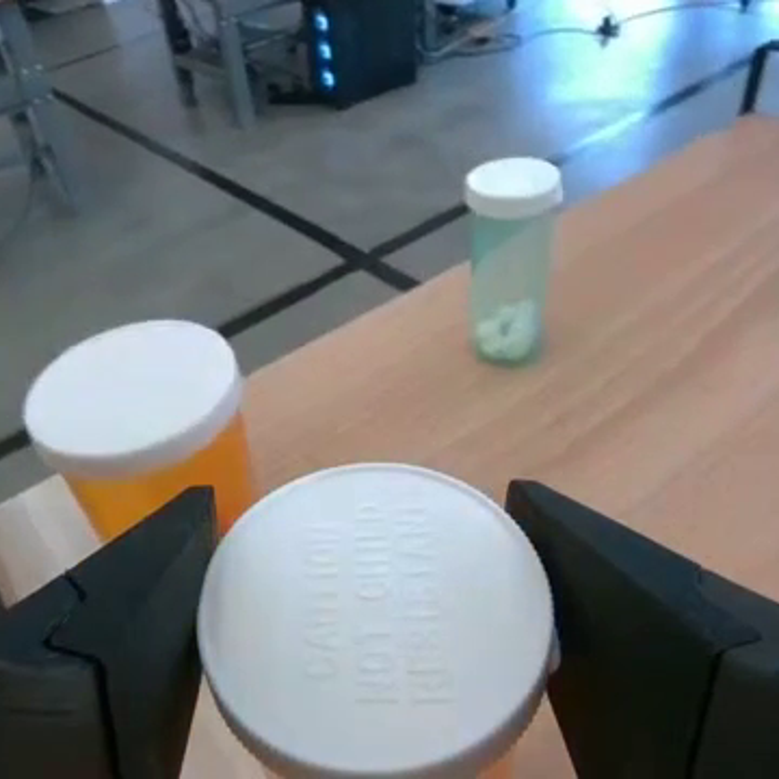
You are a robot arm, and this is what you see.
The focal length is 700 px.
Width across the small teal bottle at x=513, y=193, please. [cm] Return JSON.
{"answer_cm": 2.4}
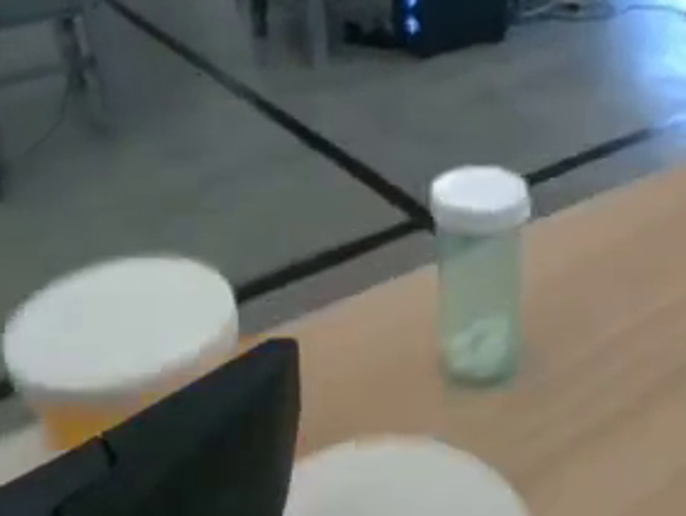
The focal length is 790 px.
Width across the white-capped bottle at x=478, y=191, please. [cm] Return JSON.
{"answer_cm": 2.3}
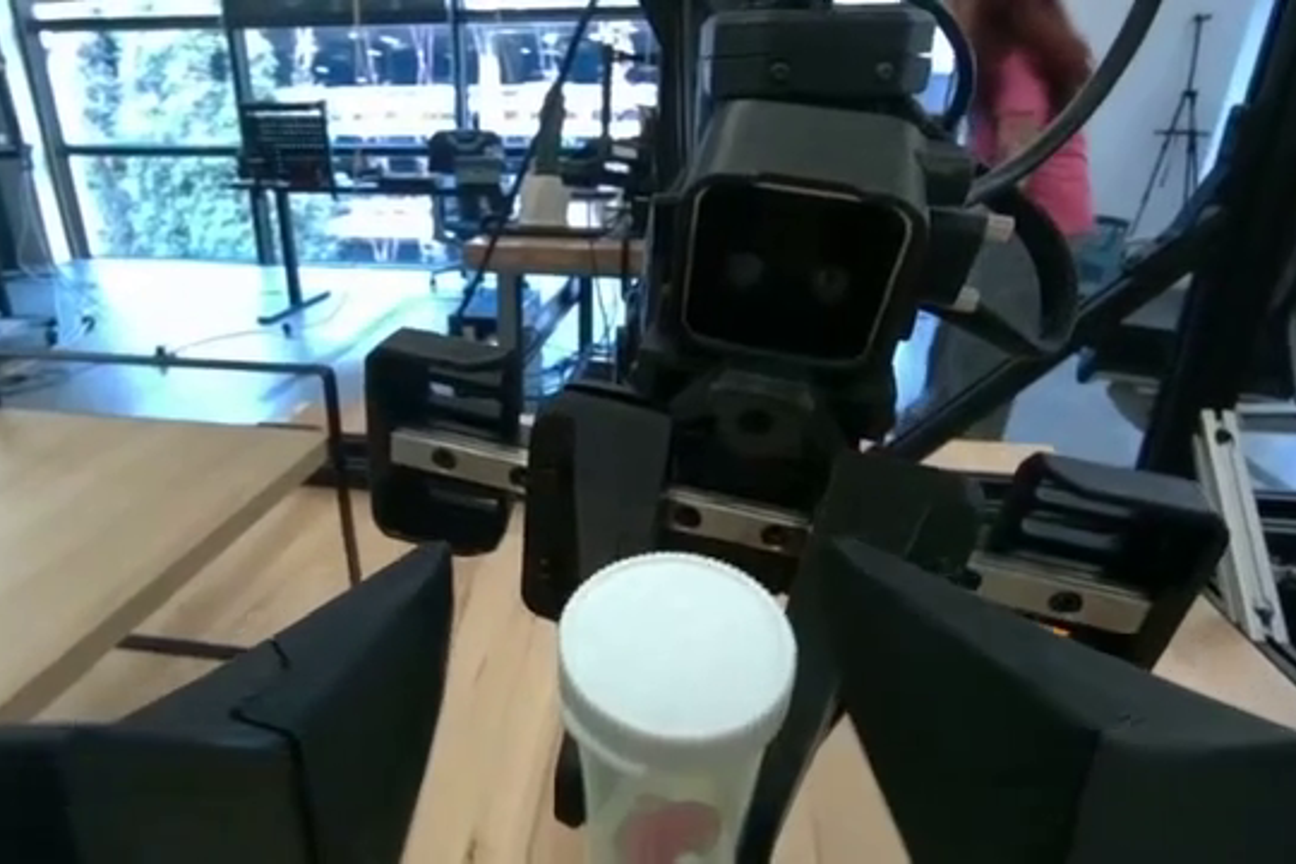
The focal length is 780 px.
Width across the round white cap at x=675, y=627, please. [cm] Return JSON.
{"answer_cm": 2.6}
